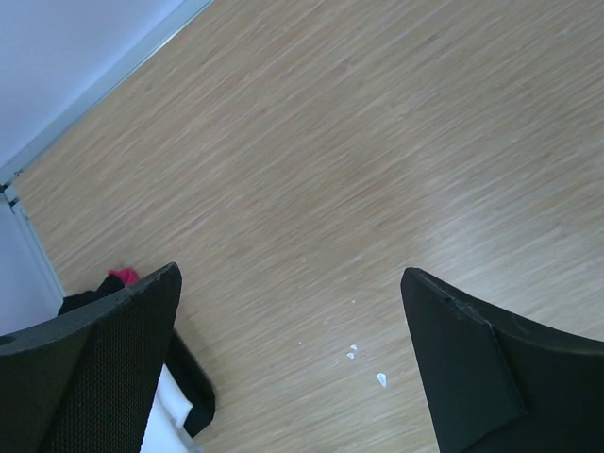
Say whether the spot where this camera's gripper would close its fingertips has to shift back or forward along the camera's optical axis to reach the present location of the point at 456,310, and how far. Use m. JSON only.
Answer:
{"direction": "back", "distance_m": 0.047}

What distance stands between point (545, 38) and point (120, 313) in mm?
421

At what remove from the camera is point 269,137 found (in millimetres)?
426

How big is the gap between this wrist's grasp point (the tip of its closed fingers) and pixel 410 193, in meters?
0.267

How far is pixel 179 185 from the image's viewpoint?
0.462 meters

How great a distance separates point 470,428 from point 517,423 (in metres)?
0.023

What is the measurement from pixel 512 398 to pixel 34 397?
9.2cm

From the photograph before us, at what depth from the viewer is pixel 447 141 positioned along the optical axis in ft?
1.220

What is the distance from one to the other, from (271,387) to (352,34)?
410 millimetres

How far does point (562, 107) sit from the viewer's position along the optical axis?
1.122 ft

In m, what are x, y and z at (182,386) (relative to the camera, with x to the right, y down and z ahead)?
(-0.140, 0.184, 0.428)

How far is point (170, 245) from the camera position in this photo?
471 millimetres

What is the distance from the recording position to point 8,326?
0.508 m

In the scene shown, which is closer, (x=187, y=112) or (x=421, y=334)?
(x=421, y=334)

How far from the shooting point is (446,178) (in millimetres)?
374

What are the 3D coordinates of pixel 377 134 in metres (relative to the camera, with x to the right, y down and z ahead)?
(0.079, -0.099, 0.391)

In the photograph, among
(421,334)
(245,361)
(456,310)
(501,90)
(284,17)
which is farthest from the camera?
(245,361)

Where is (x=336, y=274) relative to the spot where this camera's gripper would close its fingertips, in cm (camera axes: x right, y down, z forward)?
(4.0, 3.2, 26.2)

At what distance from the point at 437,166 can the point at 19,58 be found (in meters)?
0.476

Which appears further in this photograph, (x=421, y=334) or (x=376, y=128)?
(x=376, y=128)

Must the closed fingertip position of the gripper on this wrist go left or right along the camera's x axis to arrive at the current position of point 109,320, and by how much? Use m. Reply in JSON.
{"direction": "left", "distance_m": 0.045}

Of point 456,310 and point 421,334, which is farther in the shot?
point 421,334

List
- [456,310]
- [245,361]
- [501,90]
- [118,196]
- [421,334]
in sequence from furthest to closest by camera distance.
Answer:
[118,196], [245,361], [501,90], [421,334], [456,310]

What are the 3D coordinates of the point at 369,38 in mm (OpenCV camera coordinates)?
(70, -201, 388)

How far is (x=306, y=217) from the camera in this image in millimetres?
418

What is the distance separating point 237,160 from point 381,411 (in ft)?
1.075

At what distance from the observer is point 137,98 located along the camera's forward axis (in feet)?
1.555
